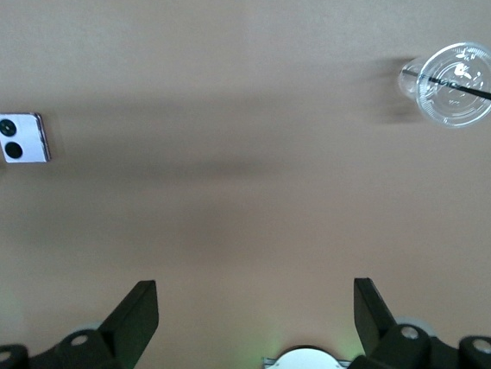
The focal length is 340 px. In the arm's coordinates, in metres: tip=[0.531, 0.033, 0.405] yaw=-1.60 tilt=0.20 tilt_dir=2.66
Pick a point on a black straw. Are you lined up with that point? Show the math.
Black straw: pixel (487, 96)
Spot straight below the gripper: (290, 127)
Error right in the image ≈ 0.212 m
Error up in the image ≈ 0.068 m
Image right, in the arm's axes = (cos(yaw), sin(yaw)) = (cos(-1.60), sin(-1.60)) = (-0.029, -1.000)
Image up, in the arm's axes = (-sin(yaw), cos(yaw)) = (1.000, -0.029)
Move = error right × image right + error up × image up = 0.212 × (-0.029, -1.000) + 0.068 × (1.000, -0.029) = (0.062, -0.214) m
New position = tip + move = (0.531, 0.033) + (0.062, -0.214) = (0.593, -0.181) m
Distance to move = √(0.062² + (-0.214)²) = 0.223 m
Lined up (within 0.02 m)? 0.223 ≥ 0.02, so no
